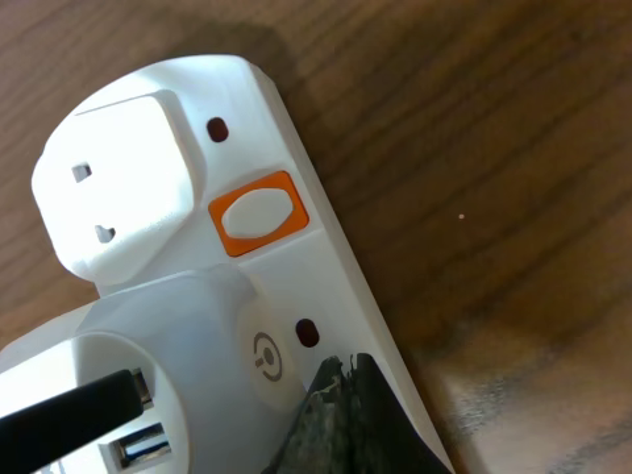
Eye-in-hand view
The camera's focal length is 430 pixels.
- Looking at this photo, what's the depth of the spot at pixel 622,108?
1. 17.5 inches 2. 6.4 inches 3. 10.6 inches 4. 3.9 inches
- 4. 3.9 inches
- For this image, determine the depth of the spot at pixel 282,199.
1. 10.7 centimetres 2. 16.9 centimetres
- 1. 10.7 centimetres
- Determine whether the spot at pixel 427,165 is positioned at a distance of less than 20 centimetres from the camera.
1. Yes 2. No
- 1. Yes
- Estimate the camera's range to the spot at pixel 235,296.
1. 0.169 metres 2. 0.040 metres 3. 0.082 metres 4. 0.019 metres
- 3. 0.082 metres
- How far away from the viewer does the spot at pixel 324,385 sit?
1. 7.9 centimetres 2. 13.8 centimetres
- 1. 7.9 centimetres
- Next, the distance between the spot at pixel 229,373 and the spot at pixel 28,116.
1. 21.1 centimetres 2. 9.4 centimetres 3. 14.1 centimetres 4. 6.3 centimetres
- 3. 14.1 centimetres
